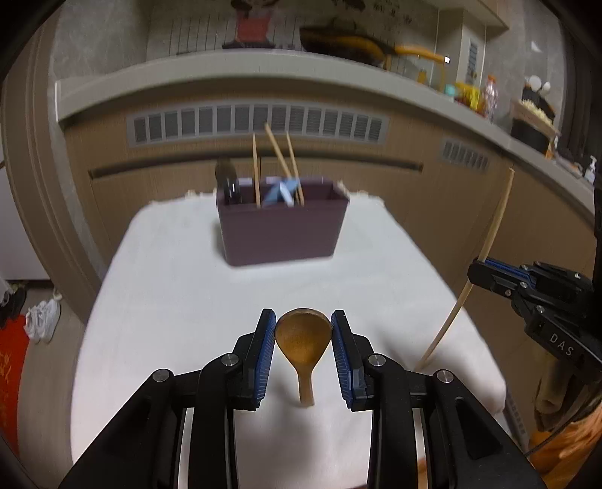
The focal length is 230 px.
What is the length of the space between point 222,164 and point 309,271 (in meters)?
0.207

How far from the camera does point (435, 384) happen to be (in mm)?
61

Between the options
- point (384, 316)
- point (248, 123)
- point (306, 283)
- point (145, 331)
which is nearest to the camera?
point (145, 331)

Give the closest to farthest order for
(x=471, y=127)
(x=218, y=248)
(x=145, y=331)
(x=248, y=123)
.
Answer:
1. (x=145, y=331)
2. (x=218, y=248)
3. (x=248, y=123)
4. (x=471, y=127)

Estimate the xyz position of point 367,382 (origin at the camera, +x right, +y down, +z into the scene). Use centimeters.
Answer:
(2.4, 4.6, 7.1)

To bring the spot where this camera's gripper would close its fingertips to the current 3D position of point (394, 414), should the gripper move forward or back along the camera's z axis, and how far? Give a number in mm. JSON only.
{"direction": "back", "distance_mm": 77}

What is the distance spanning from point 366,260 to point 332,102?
331 millimetres

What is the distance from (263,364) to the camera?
0.280 ft

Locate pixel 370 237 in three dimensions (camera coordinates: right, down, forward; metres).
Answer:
(0.135, -0.032, 0.440)

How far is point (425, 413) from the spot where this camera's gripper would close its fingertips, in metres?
0.087

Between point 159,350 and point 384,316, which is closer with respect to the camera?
point 159,350

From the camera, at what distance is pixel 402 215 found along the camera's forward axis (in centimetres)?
64.5

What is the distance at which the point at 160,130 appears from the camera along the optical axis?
1.184 feet

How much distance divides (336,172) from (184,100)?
0.377m

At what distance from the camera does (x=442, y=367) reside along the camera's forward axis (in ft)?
0.772

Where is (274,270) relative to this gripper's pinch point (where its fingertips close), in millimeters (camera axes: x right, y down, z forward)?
(-40, -9, 214)

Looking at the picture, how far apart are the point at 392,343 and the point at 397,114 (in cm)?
49.1

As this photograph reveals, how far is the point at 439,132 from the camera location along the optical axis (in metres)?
0.483

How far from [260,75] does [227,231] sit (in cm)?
30.0

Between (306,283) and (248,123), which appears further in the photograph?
(248,123)

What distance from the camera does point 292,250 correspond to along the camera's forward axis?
34.7 cm

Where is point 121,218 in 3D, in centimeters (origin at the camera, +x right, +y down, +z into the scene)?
(-45.9, -8.9, 45.6)

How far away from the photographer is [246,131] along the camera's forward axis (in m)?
0.415

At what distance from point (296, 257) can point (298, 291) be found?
61 mm

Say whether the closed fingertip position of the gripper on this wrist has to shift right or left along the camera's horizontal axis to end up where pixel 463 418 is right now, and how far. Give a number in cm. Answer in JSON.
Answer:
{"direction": "right", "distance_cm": 5.2}

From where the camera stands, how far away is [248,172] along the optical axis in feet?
1.573

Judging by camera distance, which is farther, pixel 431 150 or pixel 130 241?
pixel 431 150
